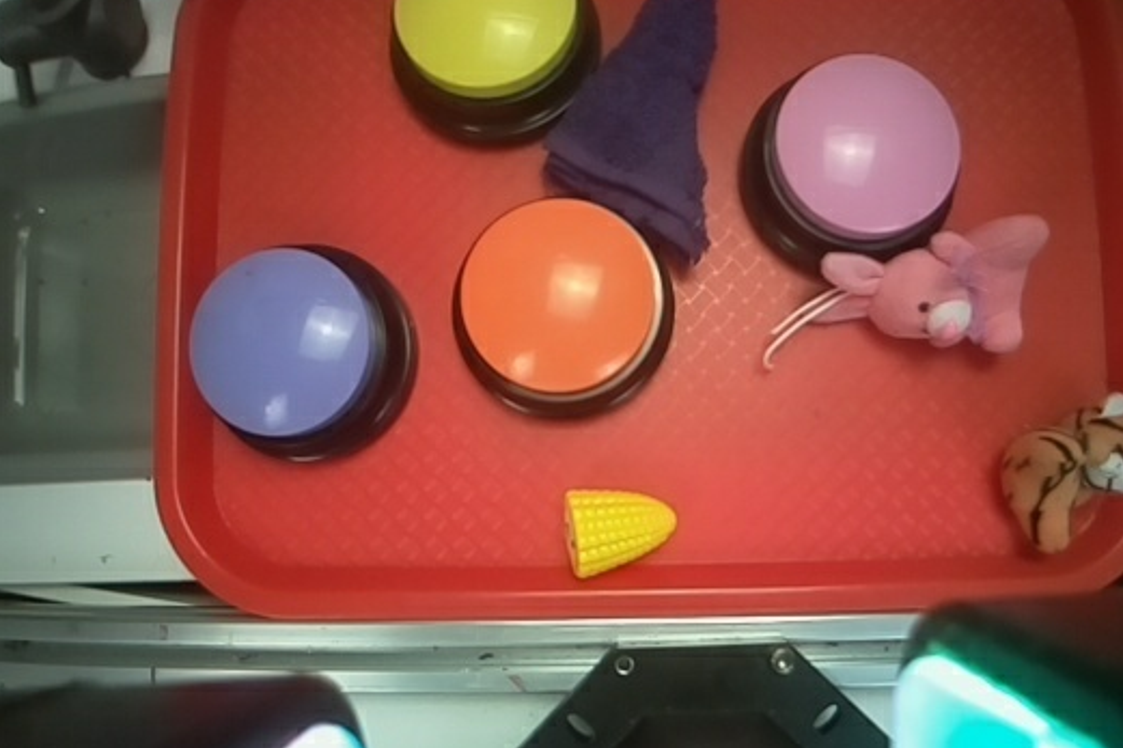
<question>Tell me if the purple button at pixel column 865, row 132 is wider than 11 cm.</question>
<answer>no</answer>
